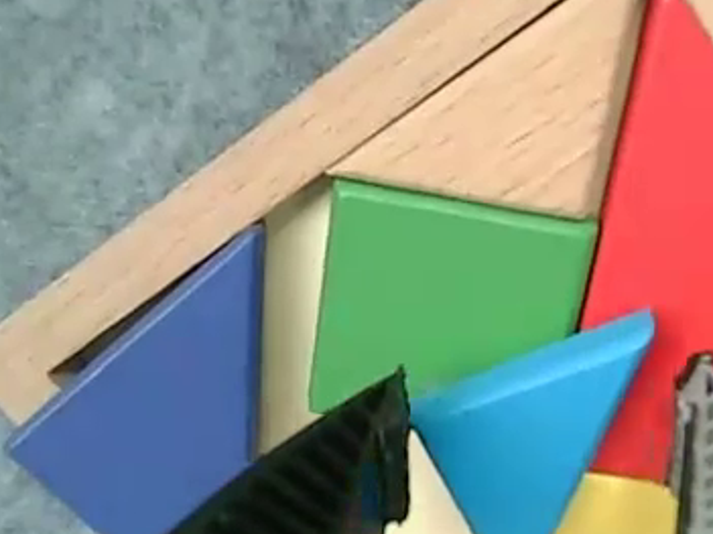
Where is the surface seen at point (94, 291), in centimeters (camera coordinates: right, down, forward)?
(-3.6, 0.3, 13.4)

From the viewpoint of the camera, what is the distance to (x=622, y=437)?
12.8 centimetres

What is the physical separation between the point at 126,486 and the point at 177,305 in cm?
2.9

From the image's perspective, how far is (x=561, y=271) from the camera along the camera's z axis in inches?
4.70

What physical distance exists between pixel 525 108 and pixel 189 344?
5.6 centimetres

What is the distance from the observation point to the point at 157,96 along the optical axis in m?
0.132

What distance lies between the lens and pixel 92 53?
0.131 metres

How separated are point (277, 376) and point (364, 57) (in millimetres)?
50

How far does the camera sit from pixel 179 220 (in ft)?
0.419

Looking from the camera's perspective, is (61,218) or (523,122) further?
(61,218)

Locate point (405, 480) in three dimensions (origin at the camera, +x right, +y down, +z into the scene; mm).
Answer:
(6, 28, 120)

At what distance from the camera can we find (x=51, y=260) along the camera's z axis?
0.143 meters

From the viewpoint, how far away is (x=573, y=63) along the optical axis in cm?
11.1

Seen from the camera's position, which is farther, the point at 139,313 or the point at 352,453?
the point at 139,313

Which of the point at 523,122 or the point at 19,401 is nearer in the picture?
the point at 523,122

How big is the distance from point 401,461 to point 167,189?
5.2 cm

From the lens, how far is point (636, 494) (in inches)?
5.14

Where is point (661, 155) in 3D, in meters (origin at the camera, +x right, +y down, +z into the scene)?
(0.038, -0.014, 0.113)

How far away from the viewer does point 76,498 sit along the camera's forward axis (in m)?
0.139

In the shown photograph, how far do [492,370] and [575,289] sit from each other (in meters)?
0.016

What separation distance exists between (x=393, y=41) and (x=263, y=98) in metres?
0.024
